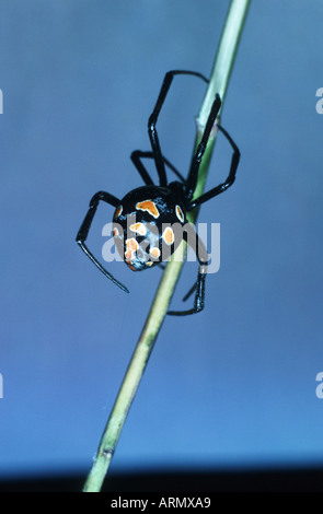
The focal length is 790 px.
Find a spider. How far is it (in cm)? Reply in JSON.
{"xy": [160, 203], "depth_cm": 10.8}
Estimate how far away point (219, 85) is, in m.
0.076
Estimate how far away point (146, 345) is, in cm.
7.2
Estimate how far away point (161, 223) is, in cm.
10.7
